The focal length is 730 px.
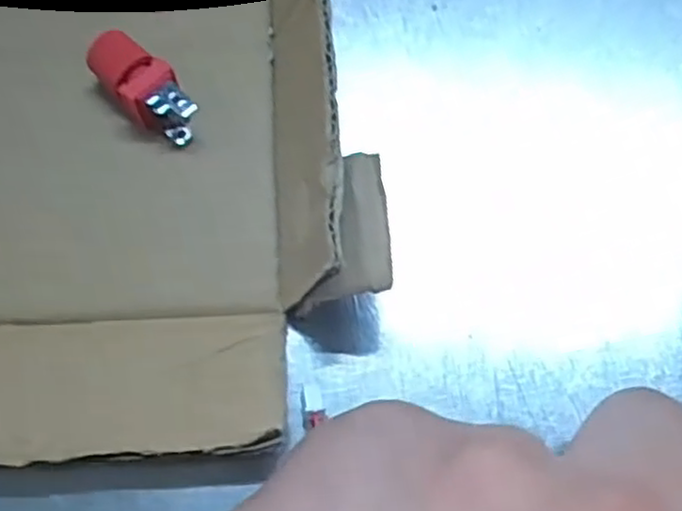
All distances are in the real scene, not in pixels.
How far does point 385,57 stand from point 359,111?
51 millimetres

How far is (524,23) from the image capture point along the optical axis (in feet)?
2.068

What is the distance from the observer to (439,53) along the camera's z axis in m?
0.633

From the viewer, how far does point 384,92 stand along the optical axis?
63.3 cm

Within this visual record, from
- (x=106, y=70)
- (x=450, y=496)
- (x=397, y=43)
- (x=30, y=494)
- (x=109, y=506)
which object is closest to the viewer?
(x=450, y=496)

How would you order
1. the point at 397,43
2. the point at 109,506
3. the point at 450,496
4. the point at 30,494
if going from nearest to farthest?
the point at 450,496 < the point at 30,494 < the point at 109,506 < the point at 397,43

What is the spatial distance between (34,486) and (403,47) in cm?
48.4

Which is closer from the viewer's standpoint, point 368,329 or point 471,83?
point 368,329

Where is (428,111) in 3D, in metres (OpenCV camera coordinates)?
(0.076, -0.126, 0.642)

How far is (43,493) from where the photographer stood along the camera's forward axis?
0.826ft

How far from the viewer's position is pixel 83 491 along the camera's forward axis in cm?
26.7

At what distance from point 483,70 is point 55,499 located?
50.9 centimetres

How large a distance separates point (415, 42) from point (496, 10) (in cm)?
7.4

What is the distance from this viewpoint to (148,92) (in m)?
0.185

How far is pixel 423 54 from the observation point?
631mm

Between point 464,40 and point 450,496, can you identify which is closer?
point 450,496

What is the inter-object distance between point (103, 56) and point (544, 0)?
52.1cm

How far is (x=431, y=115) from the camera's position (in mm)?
643

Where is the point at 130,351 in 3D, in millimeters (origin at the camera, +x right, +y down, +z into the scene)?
(-90, 41, 309)

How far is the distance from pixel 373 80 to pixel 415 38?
0.164 ft

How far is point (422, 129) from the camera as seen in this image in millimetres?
642

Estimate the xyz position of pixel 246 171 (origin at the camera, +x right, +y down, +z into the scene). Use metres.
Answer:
(-0.025, -0.023, 0.196)

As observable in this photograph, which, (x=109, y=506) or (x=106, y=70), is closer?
(x=106, y=70)
